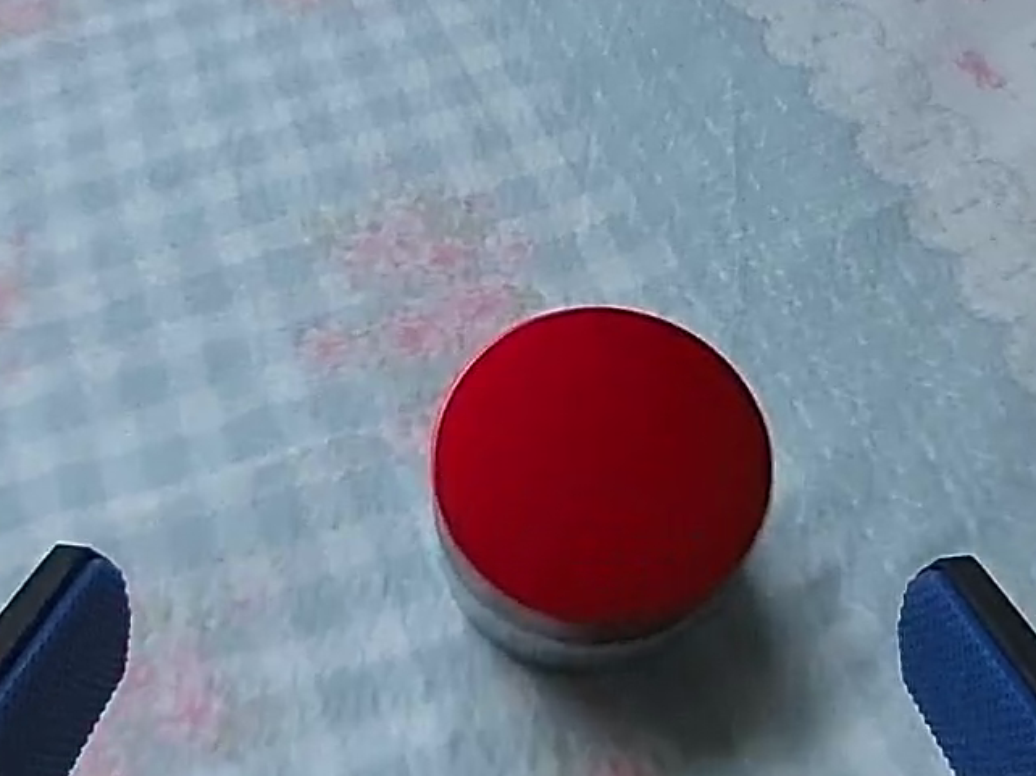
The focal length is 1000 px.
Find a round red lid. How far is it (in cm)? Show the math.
Position in the image: (602, 454)
Opposite edges: (433, 469), (770, 469)
Size in the image = 770 − 433 = 337 px
Actual size ≈ 5.2 cm
Depth = focal length × actual size / size in the image = 1000 × 5.2 / 337 = 15.4 cm
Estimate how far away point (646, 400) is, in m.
0.153
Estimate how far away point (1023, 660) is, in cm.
8.4
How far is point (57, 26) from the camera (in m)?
0.249
